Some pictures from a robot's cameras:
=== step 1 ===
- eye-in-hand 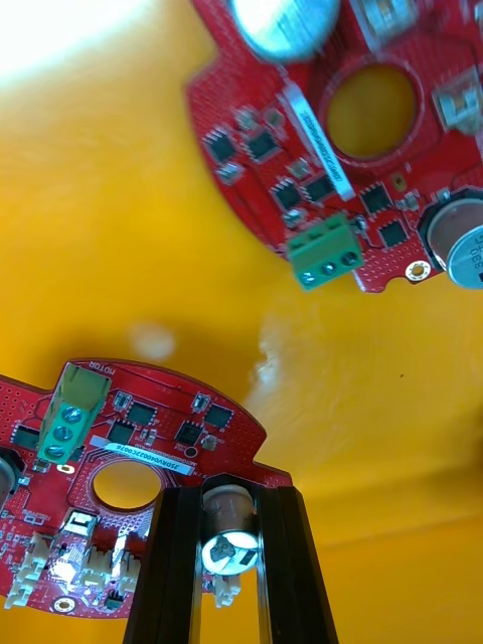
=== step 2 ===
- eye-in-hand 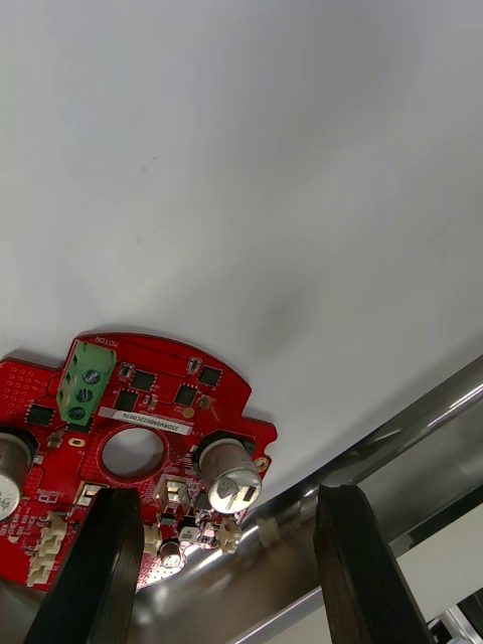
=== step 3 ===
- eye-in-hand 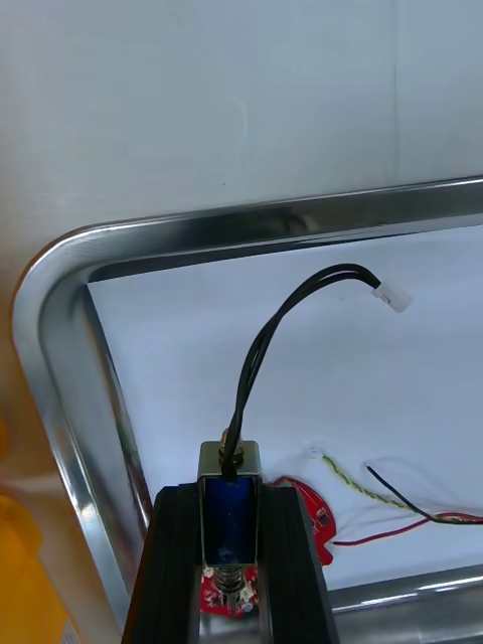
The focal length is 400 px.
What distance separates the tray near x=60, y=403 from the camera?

About 14.3 cm

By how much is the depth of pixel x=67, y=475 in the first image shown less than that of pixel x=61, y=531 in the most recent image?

10.2 cm

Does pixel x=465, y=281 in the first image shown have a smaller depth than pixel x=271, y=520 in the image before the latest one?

Yes

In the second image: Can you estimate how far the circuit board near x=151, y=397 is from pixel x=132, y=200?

About 5.4 cm

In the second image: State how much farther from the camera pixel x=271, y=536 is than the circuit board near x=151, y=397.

About 3.2 cm

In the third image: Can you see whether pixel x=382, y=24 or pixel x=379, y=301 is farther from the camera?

Pixel x=379, y=301

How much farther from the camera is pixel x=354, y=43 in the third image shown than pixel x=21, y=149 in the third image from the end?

4.5 cm

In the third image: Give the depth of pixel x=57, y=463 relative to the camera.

About 15.3 cm

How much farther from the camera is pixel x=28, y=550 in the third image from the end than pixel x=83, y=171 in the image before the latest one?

2.3 cm

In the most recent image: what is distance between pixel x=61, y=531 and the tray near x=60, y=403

About 10.8 cm

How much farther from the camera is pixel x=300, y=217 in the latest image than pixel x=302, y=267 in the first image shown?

3.4 cm

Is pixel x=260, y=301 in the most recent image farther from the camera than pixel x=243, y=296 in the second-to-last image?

Yes

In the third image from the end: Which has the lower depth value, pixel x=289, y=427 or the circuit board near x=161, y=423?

The circuit board near x=161, y=423

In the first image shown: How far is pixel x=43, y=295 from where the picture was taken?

About 11.1 cm

